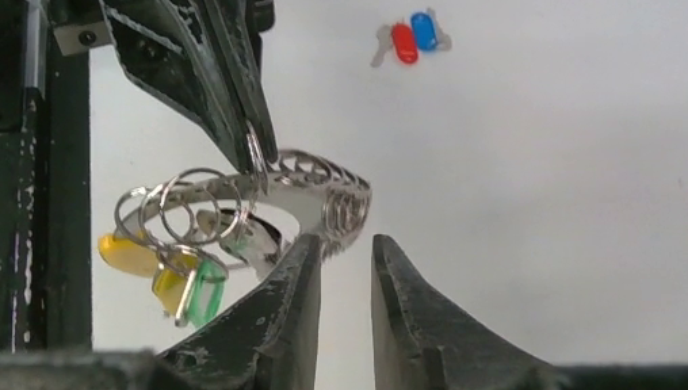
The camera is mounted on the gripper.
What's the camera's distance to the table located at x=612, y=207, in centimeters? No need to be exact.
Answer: 52 cm
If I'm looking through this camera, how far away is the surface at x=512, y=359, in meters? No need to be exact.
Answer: 0.08 m
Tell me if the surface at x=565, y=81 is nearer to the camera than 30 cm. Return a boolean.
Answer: False
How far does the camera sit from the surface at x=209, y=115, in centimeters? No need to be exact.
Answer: 17 cm
